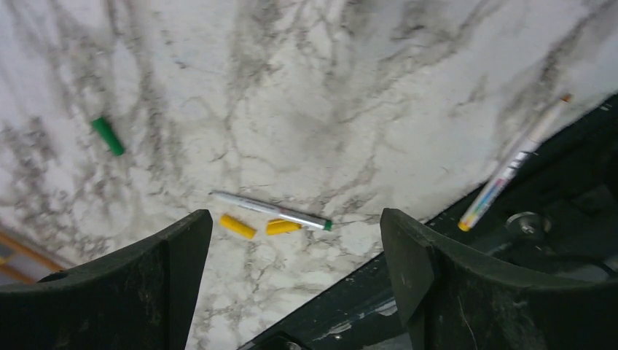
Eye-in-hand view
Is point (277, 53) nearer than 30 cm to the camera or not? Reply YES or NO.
YES

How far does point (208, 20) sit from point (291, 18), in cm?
6 cm

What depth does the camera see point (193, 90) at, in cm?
26 cm

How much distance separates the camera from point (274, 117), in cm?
26 cm

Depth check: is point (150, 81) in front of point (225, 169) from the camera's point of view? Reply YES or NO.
YES

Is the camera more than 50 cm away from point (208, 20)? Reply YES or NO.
NO

